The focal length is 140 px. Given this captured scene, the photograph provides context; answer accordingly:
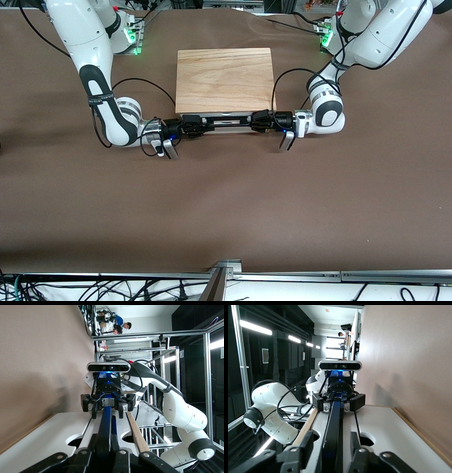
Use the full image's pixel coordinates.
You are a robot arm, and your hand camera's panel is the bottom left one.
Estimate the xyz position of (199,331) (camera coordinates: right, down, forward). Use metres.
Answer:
(0.855, -0.587, 1.334)

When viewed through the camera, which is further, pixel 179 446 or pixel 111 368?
pixel 179 446

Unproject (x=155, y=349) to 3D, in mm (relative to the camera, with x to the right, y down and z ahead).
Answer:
(610, -603, 1977)

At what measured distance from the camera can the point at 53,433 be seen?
0.24 meters

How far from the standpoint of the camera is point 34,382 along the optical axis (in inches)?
11.55

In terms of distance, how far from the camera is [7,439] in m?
0.21

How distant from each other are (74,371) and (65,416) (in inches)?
13.15

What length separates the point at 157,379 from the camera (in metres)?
0.52

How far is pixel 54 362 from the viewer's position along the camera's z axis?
1.324 ft

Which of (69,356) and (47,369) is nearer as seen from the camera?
(47,369)

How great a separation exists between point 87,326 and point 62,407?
0.89m

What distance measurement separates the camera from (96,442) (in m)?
0.13

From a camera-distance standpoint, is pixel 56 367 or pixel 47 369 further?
pixel 56 367

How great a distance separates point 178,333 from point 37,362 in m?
1.40

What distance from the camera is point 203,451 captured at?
0.54m

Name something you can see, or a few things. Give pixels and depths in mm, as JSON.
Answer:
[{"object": "bar", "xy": [105, 421], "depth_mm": 174}]

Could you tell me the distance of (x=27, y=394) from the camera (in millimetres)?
267

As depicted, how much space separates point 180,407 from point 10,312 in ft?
1.86
